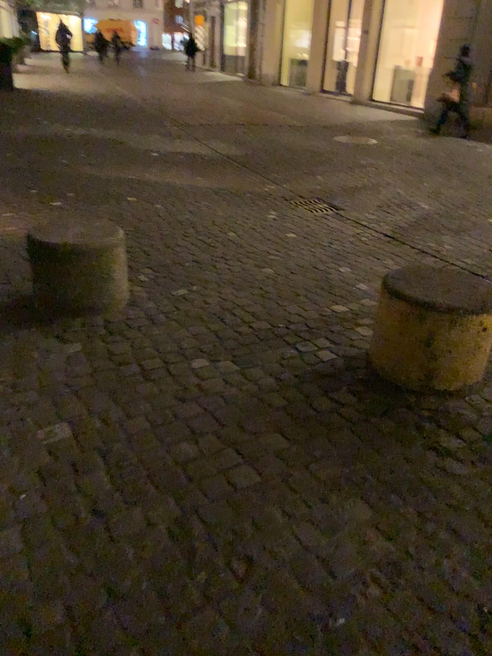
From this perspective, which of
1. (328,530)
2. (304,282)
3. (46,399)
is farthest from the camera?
(304,282)

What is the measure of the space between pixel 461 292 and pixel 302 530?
1229 millimetres

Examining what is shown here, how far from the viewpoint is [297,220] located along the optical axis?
4.80m

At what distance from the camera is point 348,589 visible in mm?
1424

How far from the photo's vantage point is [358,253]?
4086 mm

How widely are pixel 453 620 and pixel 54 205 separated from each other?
14.9ft

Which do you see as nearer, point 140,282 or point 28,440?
point 28,440

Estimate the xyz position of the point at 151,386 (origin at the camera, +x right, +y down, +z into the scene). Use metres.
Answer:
(-0.40, 0.28, 2.29)

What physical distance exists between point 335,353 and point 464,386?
1.99 ft

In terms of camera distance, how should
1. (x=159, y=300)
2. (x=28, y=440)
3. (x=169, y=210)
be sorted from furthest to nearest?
(x=169, y=210), (x=159, y=300), (x=28, y=440)

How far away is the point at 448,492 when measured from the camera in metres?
1.77

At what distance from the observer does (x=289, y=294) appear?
3311 millimetres

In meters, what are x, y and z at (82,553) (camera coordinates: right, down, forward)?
(-0.45, 0.65, 1.51)

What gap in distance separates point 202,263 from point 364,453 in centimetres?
210

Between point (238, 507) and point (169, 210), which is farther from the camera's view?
point (169, 210)

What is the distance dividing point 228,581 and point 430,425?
106 cm

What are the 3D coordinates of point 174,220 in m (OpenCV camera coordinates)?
(-0.60, -0.85, 4.60)

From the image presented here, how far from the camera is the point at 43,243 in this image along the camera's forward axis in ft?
9.14

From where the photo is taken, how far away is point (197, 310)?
3.03m

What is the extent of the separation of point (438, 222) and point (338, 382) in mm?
3043

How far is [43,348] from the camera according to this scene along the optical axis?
8.46 ft

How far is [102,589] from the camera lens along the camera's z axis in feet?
4.61
